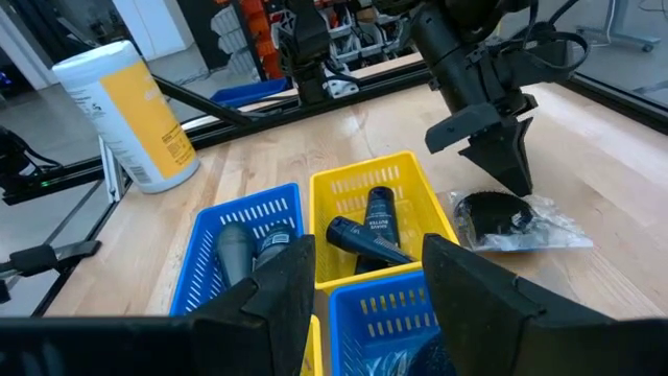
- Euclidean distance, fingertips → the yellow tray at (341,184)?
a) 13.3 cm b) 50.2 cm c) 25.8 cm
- c
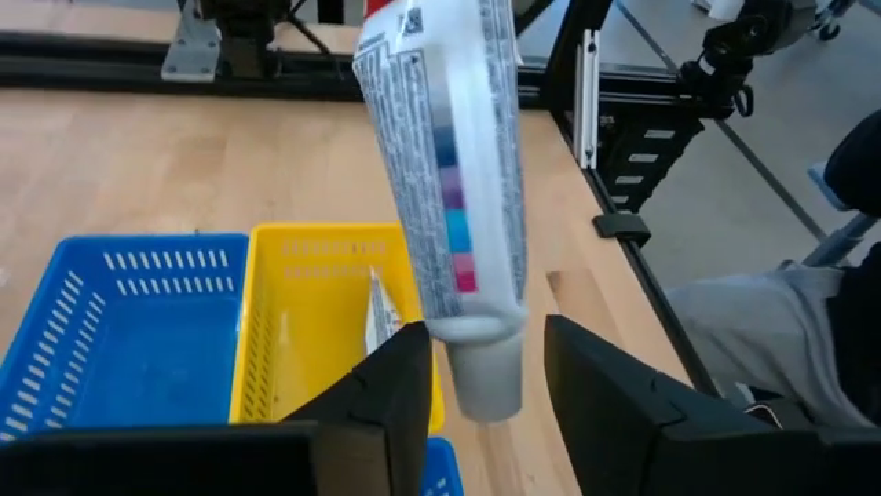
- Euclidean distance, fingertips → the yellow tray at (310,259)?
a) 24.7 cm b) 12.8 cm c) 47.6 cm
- a
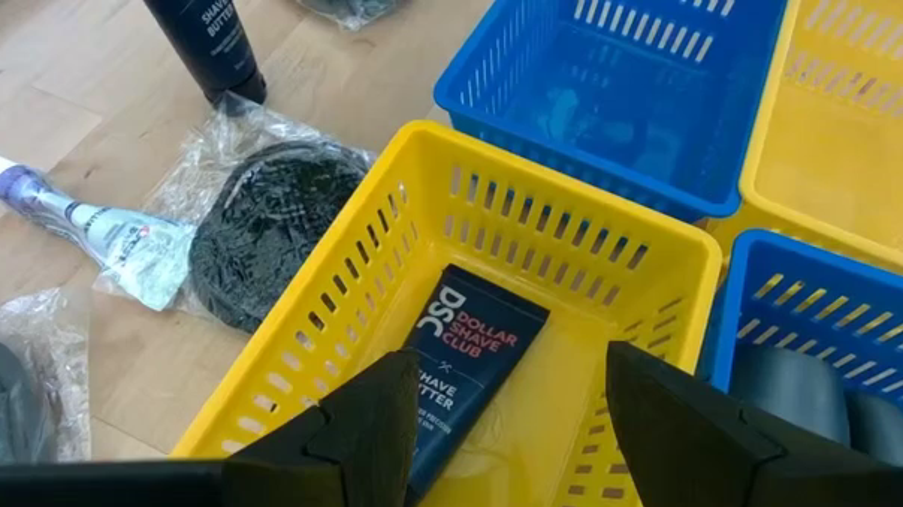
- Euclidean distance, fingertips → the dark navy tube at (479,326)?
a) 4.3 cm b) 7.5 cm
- b
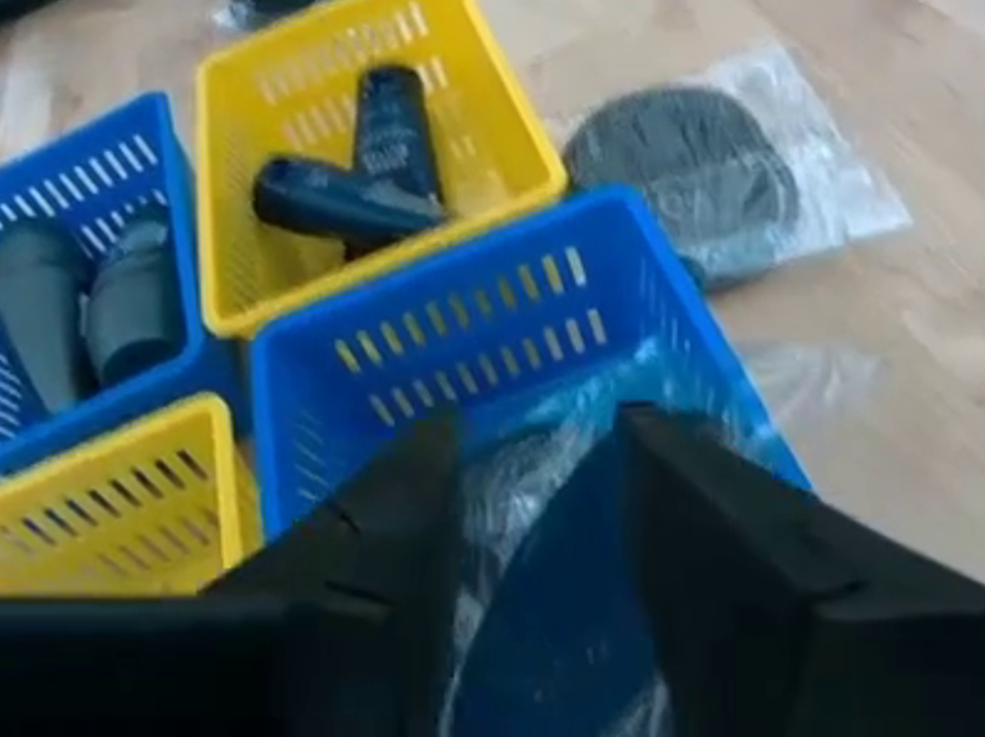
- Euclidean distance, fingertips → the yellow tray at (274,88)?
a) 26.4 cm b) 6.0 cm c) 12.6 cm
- a
